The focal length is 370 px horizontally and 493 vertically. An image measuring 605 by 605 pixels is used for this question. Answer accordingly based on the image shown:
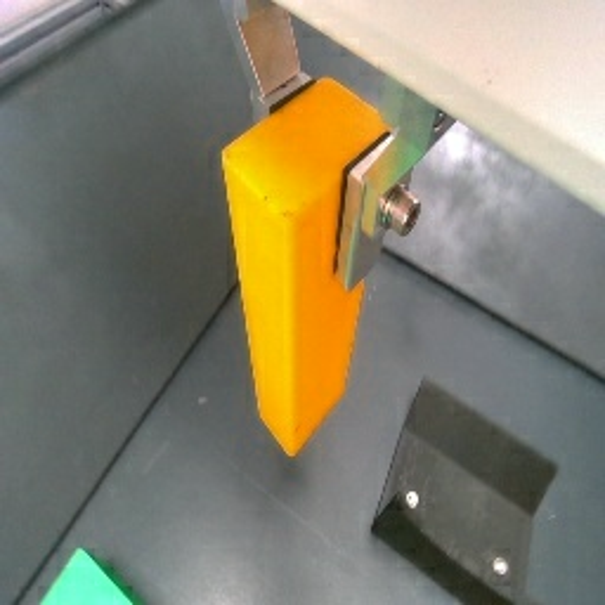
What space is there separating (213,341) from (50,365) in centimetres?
14.3

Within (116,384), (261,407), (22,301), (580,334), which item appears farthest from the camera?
(580,334)

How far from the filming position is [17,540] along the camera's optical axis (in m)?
0.267

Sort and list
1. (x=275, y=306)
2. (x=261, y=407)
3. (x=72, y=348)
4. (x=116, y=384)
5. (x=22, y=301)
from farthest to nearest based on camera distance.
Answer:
(x=116, y=384) → (x=72, y=348) → (x=22, y=301) → (x=261, y=407) → (x=275, y=306)

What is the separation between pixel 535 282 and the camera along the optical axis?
395mm

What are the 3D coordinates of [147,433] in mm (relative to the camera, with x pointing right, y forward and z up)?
(-133, 333, -87)

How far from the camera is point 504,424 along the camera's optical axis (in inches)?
14.14

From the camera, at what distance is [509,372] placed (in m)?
0.387

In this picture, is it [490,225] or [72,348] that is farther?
[490,225]

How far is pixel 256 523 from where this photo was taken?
1.003ft

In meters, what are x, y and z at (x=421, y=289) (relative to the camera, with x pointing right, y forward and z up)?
(0.147, 0.429, 0.014)

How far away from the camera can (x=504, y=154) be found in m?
0.397

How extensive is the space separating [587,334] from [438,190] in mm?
191

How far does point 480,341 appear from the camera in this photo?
1.318 feet

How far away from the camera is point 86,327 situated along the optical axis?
0.986ft

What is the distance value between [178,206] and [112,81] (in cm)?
9.6

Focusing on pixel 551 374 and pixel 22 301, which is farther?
pixel 551 374

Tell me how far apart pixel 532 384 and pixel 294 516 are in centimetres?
26.8

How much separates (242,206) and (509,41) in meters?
0.089

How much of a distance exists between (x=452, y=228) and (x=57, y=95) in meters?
0.393

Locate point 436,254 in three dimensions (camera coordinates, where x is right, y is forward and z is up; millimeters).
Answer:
(162, 426, 44)

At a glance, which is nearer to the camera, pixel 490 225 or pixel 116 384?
pixel 116 384

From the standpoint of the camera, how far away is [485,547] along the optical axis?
0.302m
